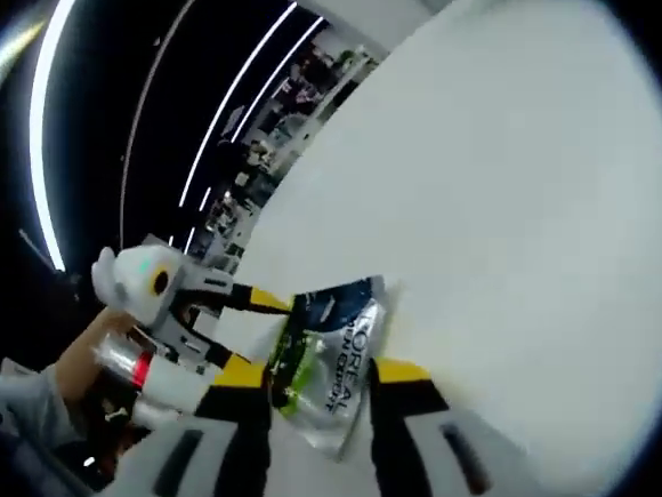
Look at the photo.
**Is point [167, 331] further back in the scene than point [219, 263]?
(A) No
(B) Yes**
(A) No

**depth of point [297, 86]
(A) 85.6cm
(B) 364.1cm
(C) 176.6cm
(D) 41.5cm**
(B) 364.1cm

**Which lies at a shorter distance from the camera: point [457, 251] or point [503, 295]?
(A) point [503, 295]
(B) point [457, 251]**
(A) point [503, 295]

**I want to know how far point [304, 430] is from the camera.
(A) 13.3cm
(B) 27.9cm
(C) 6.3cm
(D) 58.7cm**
(A) 13.3cm

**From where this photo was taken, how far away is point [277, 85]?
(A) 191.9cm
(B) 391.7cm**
(B) 391.7cm

